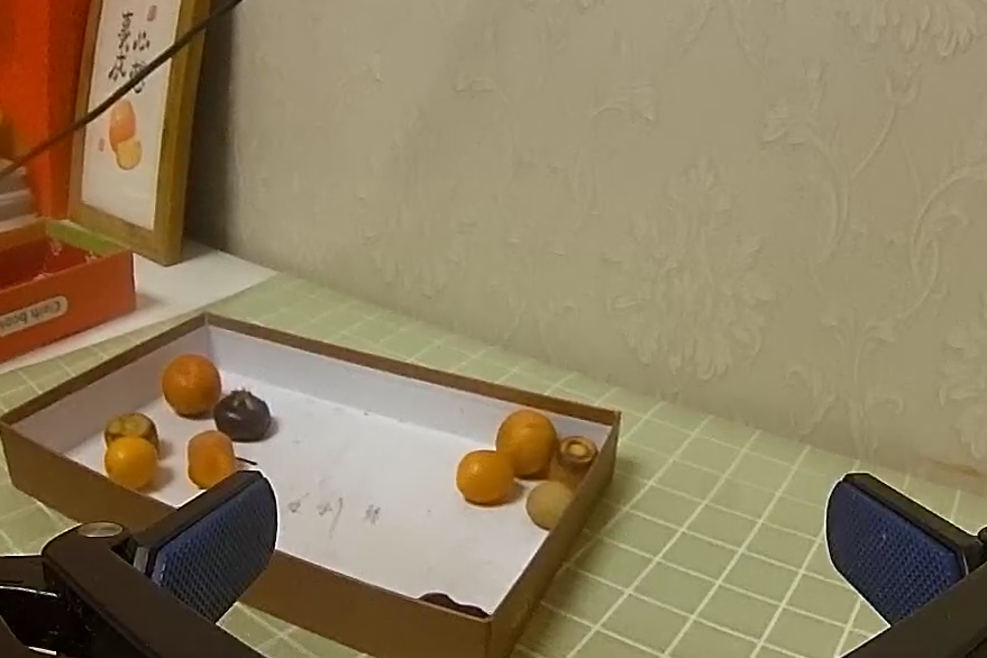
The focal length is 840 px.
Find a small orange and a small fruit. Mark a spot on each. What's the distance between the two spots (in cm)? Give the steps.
Small orange: pixel (483, 476), depth ≈ 48.6 cm
Small fruit: pixel (527, 436), depth ≈ 51.0 cm
Offset in the image plane ≈ 3.2 cm
Depth offset = 51.0 - 48.6 = 2.4 cm
Straight-line distance = √(offset in the image plane² + depth offset²) = √(3.2² + 2.4²) = 4.0 cm
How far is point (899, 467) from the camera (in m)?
0.574
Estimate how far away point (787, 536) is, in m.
0.479
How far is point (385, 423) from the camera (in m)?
0.573
